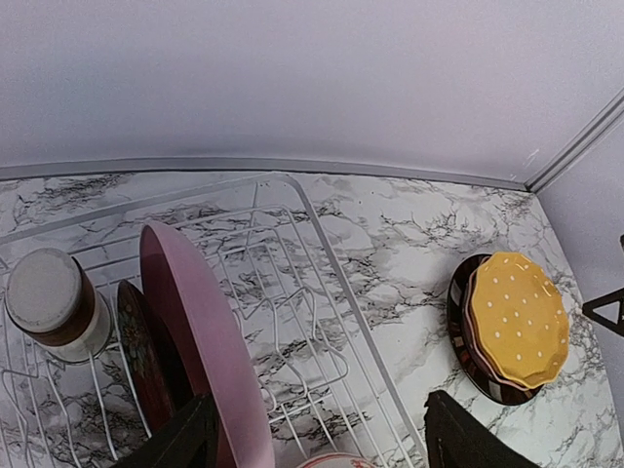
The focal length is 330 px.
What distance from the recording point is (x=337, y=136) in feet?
1.477

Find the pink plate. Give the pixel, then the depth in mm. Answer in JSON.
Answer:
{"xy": [195, 331], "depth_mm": 113}

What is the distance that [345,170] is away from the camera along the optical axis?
1.556 ft

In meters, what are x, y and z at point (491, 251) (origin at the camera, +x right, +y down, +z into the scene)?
(0.288, 0.016, 0.494)

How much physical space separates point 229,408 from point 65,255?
0.180m

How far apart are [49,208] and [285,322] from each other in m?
0.315

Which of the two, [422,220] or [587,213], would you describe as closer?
[422,220]

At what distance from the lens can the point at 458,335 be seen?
1.183 ft

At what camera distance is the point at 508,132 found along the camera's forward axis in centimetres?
50.1

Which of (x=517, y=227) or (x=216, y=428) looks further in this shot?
(x=517, y=227)

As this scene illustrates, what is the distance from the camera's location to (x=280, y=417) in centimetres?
28.0

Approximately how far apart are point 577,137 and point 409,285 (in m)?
0.542

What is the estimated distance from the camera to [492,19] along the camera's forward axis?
0.299 metres

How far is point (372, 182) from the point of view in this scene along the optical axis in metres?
0.478

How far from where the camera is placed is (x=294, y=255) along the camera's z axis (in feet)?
1.239

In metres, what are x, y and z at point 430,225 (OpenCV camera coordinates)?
(0.168, -0.023, 0.473)

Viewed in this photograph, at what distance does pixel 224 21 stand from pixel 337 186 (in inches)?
10.32

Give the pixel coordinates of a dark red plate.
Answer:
[136, 351]

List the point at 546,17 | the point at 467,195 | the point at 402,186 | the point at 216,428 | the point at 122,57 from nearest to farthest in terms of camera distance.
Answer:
1. the point at 216,428
2. the point at 122,57
3. the point at 546,17
4. the point at 402,186
5. the point at 467,195

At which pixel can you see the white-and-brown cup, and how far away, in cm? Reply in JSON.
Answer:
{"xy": [54, 307], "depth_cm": 17.1}
